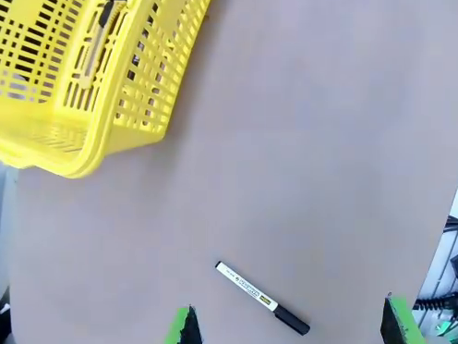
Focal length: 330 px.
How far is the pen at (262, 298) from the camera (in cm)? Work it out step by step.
Real span ≈ 13.6 cm
Endpoints: (216, 265), (307, 332)
Apparent span = √((307 - 216)² + (332 - 265)²) = 113 px
Depth = focal length × real span / apparent span = 330 × 13.6 / 113 = 39.7 cm
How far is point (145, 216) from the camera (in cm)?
39.4
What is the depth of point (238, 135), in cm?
37.5
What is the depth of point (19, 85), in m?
0.30
